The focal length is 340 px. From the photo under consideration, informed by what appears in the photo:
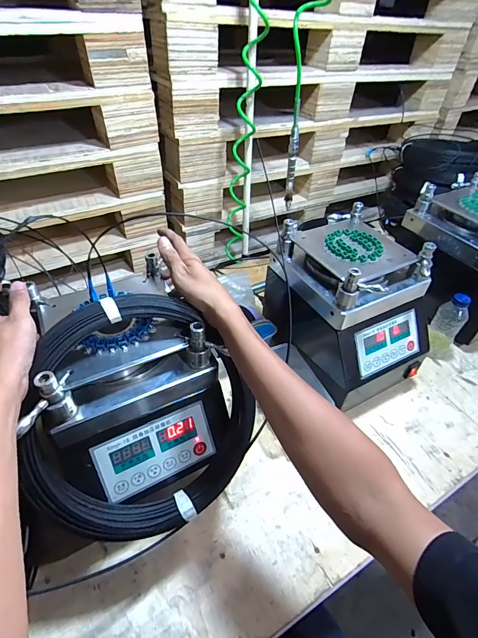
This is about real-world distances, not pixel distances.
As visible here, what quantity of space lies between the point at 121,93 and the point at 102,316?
1.952ft

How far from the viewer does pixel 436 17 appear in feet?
3.368

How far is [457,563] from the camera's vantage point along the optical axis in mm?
244

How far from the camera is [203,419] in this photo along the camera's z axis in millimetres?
491

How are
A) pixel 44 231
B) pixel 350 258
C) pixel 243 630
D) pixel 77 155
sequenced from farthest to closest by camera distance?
pixel 44 231, pixel 77 155, pixel 350 258, pixel 243 630

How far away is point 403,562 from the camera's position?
272 millimetres

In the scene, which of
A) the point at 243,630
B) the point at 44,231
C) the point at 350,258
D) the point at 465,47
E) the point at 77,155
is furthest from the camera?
the point at 465,47

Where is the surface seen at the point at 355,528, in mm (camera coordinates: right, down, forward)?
(107, 191, 317)

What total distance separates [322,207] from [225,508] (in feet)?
3.390

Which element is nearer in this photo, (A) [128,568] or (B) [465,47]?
(A) [128,568]

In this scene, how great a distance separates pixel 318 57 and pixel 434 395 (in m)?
0.931

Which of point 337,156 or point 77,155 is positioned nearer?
point 77,155

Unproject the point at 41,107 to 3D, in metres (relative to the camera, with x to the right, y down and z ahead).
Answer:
(-0.397, -0.424, 0.681)

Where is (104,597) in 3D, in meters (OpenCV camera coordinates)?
(-0.181, 0.375, 0.467)

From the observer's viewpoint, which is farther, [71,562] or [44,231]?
[44,231]

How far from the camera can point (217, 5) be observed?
28.34 inches

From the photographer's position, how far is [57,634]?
43.7cm

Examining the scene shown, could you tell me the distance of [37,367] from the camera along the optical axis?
36.7 cm

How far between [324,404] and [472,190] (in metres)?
0.818

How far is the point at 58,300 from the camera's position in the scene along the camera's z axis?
0.632m

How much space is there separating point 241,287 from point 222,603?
543mm

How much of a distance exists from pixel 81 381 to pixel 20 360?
0.229 feet

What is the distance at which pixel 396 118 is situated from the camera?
1158 millimetres
